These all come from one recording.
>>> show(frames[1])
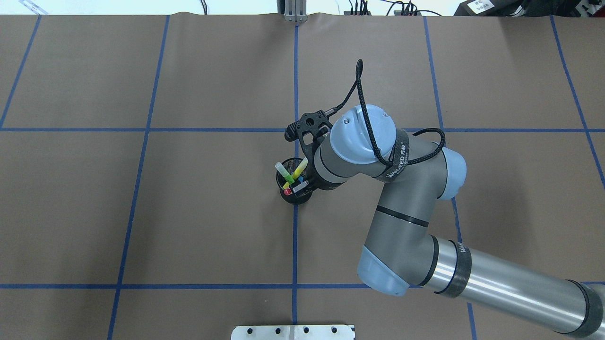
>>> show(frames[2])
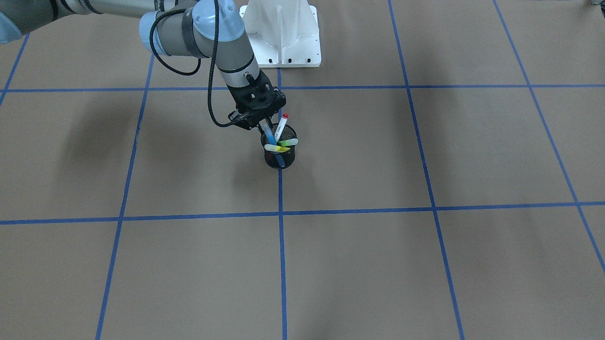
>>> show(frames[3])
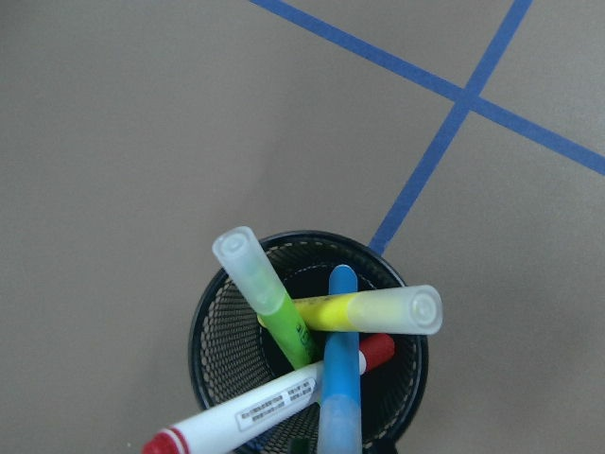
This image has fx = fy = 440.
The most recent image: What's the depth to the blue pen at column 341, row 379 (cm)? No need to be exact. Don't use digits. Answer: Seventeen centimetres.
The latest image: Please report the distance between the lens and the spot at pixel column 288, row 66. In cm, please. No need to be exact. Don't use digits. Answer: Twenty-nine centimetres.
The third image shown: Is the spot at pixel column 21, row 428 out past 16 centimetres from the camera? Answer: Yep.
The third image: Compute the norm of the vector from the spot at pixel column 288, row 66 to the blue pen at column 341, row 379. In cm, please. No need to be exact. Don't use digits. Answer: Twenty centimetres.
